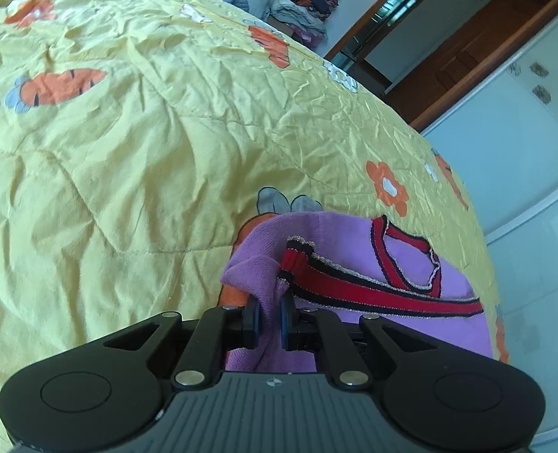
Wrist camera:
Question: Straight-line distance, the spot at (x=275, y=446) to the yellow quilt at pixel (x=126, y=167)?
Answer: ~194 mm

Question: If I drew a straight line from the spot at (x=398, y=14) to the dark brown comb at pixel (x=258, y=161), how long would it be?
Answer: not in this picture

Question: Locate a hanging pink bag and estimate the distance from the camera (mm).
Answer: no hanging pink bag visible

Question: The spot at (x=351, y=63) or the spot at (x=258, y=275): which one is nearer the camera?
Answer: the spot at (x=258, y=275)

Question: Need depth of the spot at (x=465, y=66) from the camera.
Answer: ~1550 mm

